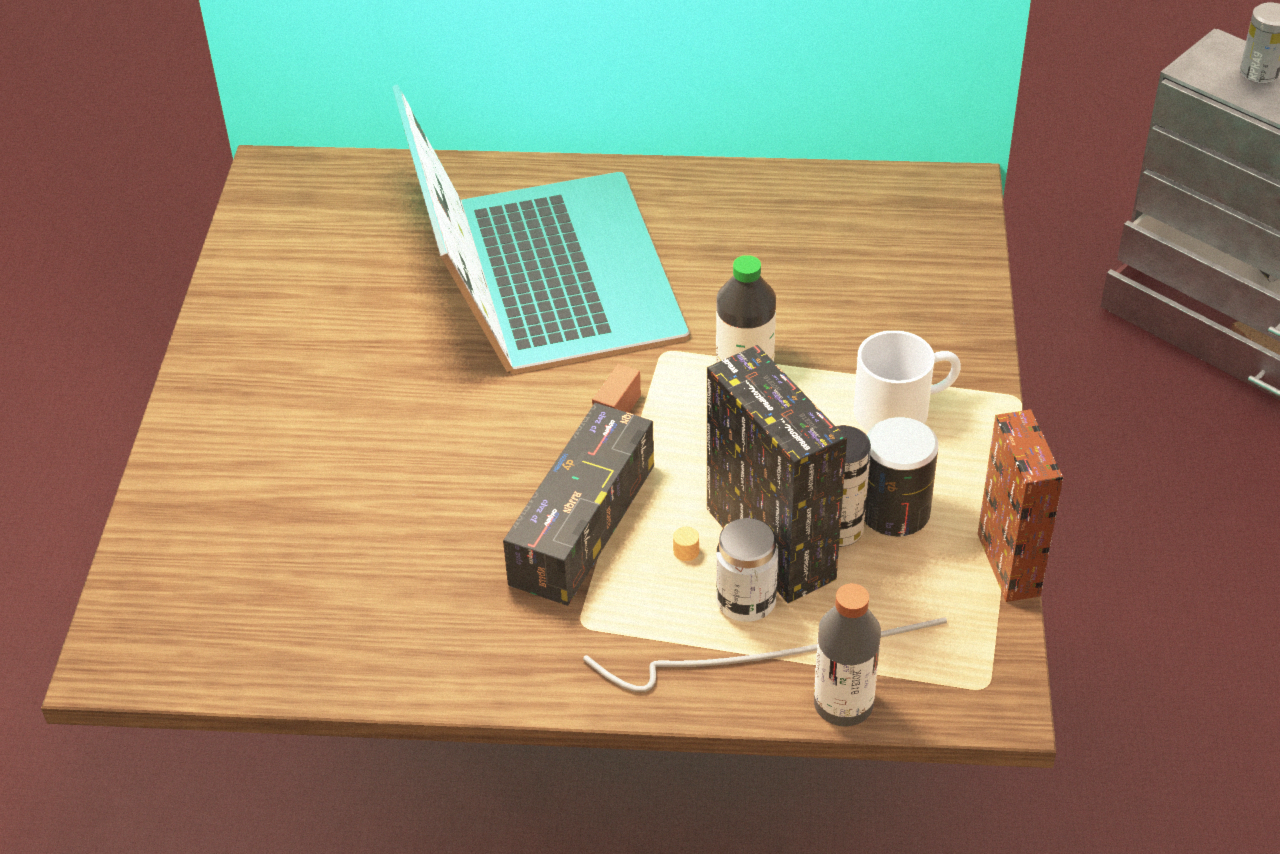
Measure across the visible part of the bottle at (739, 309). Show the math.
True size ≈ 6.4 cm
Endpoints: (716, 309), (775, 309)
Size in pixels = 775 - 716 = 59 px
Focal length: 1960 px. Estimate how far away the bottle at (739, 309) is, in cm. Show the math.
Distance from the camera = focal length * true size / size in pixels = 1960 * 6.4 / 59 = 212.6 cm
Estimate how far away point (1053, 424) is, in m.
3.447
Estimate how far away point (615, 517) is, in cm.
204.6
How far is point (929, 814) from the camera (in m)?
2.887
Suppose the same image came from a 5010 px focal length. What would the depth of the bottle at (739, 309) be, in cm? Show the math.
Distance from the camera = focal length * true size / size in pixels = 5010 * 6.4 / 59 = 543.5 cm
